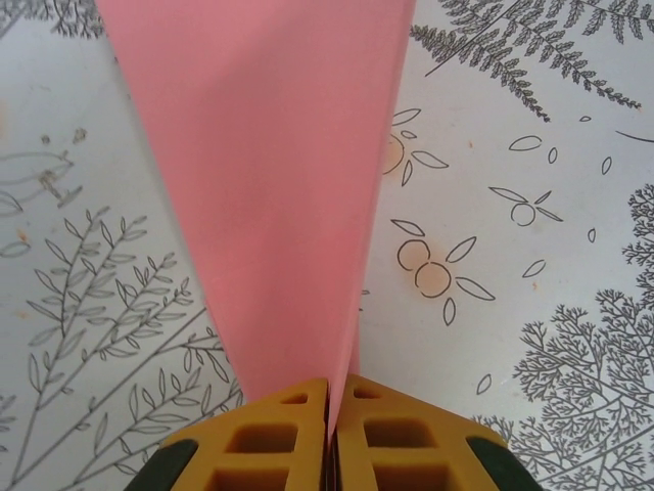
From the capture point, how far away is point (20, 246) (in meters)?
0.10

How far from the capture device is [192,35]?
0.378 feet

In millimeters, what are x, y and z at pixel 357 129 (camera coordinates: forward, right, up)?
(112, 10, 32)

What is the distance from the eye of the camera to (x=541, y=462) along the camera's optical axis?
0.10 m

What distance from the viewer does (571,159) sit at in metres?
0.11

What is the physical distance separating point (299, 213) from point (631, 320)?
91mm

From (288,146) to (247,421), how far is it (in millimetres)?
70

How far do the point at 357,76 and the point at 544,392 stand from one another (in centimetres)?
9.8

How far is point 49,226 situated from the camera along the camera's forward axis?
0.10 meters

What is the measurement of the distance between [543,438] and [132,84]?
144 mm

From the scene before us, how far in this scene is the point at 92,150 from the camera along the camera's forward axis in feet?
0.36

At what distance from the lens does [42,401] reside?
0.10m

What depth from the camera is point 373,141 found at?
112 mm

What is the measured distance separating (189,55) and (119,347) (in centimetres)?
8.2

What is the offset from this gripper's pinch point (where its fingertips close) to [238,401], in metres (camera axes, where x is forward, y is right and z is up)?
(0.004, -0.022, -0.003)

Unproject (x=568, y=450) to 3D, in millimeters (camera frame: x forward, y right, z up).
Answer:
(97, 60, -50)

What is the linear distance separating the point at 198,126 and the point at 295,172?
3.0 cm

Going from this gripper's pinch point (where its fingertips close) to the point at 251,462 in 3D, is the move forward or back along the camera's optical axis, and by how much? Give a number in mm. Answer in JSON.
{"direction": "back", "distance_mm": 35}

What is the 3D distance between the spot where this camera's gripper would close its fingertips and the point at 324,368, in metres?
0.007

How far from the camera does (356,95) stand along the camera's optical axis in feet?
0.38

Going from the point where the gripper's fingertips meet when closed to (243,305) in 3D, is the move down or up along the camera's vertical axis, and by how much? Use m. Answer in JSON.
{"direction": "up", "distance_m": 0.020}

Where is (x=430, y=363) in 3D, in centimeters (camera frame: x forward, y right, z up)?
(10.1, 2.7, -3.0)
